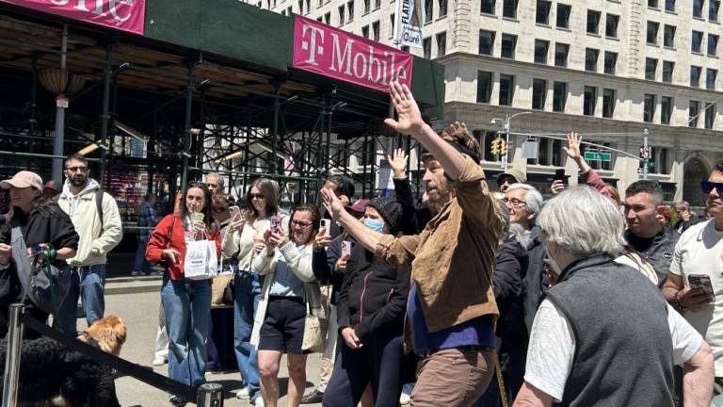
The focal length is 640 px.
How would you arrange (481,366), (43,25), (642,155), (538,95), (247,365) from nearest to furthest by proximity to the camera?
(481,366)
(247,365)
(43,25)
(642,155)
(538,95)

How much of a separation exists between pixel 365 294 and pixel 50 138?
12307 millimetres

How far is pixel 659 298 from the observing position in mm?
2260

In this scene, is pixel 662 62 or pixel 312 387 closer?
pixel 312 387

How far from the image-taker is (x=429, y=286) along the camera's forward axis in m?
2.96

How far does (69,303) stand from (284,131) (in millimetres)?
9835

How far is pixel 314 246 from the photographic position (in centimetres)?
480

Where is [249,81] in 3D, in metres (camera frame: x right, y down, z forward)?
(-2.49, -2.70, 14.10)

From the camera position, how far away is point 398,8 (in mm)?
16406

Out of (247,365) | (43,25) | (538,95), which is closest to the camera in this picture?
(247,365)

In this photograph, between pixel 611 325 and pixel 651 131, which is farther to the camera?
pixel 651 131

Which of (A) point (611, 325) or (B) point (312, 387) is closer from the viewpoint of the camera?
(A) point (611, 325)

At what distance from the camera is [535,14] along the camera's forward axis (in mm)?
48156

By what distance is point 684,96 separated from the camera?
54.3 metres

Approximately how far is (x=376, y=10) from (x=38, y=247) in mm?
49786

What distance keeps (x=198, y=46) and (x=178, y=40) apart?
369 millimetres

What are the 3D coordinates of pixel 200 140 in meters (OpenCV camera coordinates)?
(-4.25, -1.65, 16.78)

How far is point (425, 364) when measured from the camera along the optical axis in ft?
9.98

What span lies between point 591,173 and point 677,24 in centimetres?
5666

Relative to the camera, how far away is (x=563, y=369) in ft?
6.96

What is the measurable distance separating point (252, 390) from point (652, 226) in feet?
11.6

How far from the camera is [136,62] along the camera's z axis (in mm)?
12336

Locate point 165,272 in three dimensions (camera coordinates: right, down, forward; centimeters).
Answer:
(-168, 59, 545)
